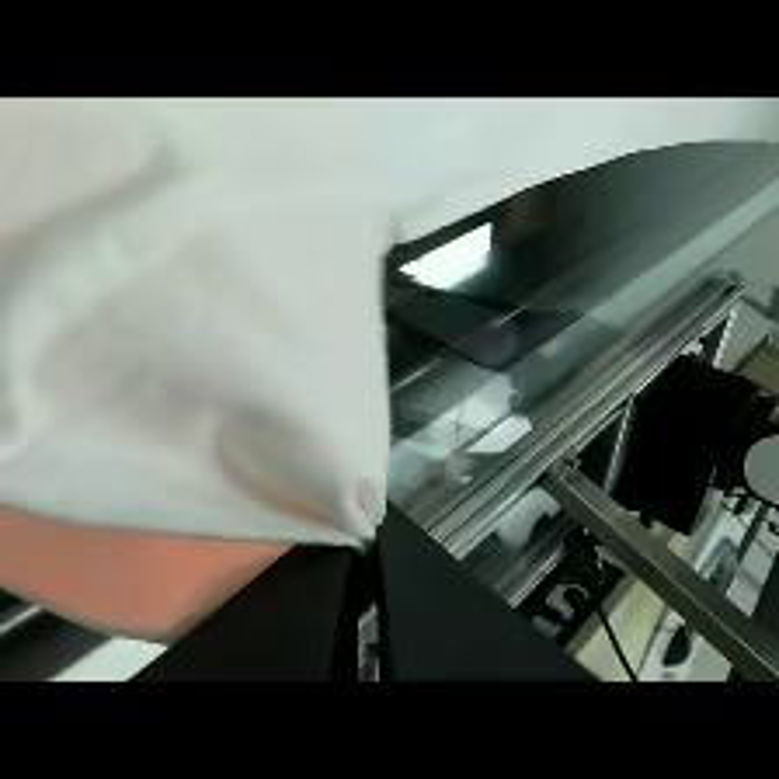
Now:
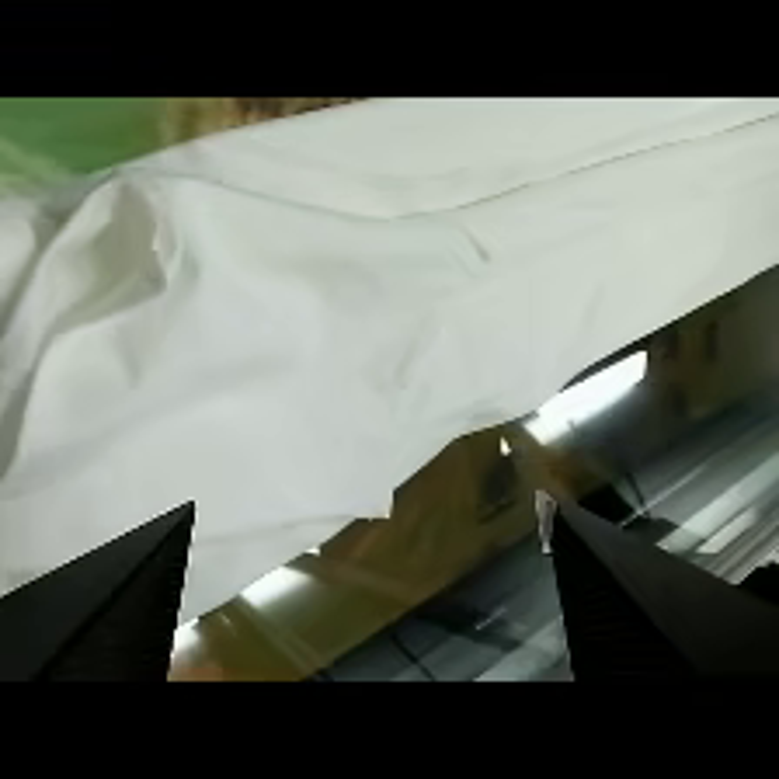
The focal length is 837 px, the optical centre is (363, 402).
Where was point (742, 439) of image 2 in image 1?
[682, 200]
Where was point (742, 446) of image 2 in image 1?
[681, 209]
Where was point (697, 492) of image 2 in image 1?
[637, 251]
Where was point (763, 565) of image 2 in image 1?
[682, 351]
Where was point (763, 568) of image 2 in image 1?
[682, 354]
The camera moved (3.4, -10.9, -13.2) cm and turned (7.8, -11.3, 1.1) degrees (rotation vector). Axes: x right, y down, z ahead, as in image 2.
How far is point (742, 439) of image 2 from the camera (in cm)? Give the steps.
Same point in image 1: (682, 200)
Lens distortion: small
With the camera's turn undone = (682, 200) rotated by (-7.8, 11.3, -1.1) degrees = (875, 295)
Disparity in y = 295 - 439 = -144 px
Pixels from centre = 295 - 402 = -107 px
Depth = (focal length * move down - pixels from centre * move ahead) / disparity = (837 * (-10.9) - (-107) * (-13.2)) / (-144) = (-9123.3 - 1412.4) / (-144) = -10535.7 / (-144) = 73.2 cm
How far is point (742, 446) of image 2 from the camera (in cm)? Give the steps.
Same point in image 1: (681, 209)
Lens distortion: small
With the camera's turn undone = (681, 209) rotated by (-7.8, 11.3, -1.1) degrees = (874, 305)
Disparity in y = 305 - 446 = -141 px
Pixels from centre = 305 - 402 = -97 px
Depth = (focal length * move down - pixels from centre * move ahead) / disparity = (837 * (-10.9) - (-97) * (-13.2)) / (-141) = (-9123.3 - 1280.4) / (-141) = -10403.7 / (-141) = 73.8 cm
